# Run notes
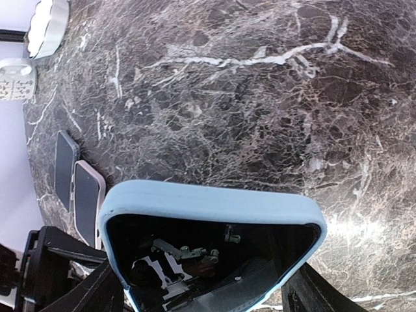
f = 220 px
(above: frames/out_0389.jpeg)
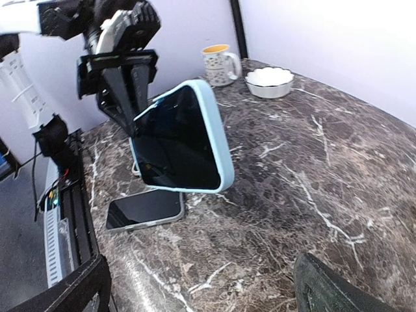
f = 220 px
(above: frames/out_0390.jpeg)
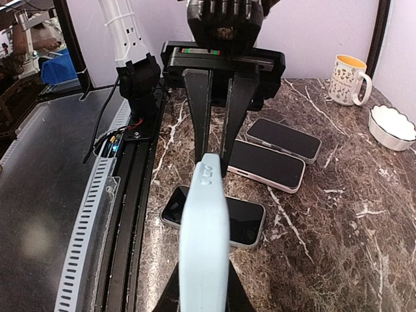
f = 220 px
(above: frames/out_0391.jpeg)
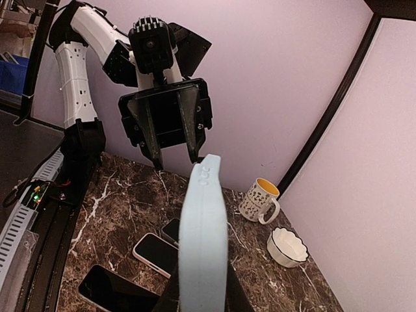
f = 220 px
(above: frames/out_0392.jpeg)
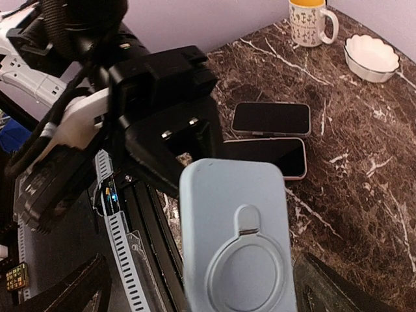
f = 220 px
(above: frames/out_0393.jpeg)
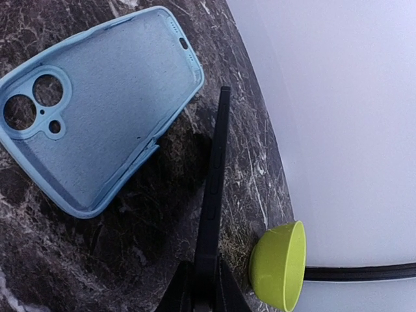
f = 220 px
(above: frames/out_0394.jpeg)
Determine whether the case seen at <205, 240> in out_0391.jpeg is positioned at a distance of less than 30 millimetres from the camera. No.
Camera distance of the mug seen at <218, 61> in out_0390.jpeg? 618 millimetres.
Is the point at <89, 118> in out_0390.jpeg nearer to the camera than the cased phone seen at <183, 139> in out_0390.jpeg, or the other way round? The cased phone seen at <183, 139> in out_0390.jpeg.
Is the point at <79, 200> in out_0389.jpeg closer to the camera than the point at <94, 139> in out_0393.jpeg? No.
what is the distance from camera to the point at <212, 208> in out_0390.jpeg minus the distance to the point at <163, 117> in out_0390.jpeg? 188 millimetres.
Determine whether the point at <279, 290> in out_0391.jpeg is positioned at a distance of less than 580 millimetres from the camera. Yes.
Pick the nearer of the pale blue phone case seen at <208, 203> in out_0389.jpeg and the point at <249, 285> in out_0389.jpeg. The pale blue phone case seen at <208, 203> in out_0389.jpeg.
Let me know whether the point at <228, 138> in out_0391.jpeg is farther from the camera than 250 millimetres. No.
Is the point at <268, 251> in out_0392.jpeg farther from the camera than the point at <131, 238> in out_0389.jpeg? Yes.
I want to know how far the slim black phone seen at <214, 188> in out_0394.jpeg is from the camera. 101 millimetres.
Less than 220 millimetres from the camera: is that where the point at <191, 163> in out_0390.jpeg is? Yes.
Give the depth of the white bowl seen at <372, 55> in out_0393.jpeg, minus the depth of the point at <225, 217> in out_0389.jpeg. 329 millimetres.
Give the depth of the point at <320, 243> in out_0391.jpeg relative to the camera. 275 millimetres.
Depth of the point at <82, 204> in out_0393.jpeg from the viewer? 456 millimetres.
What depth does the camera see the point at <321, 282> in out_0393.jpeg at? 69 millimetres.
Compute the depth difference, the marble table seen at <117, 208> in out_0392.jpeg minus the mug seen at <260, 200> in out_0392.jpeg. -168 millimetres.
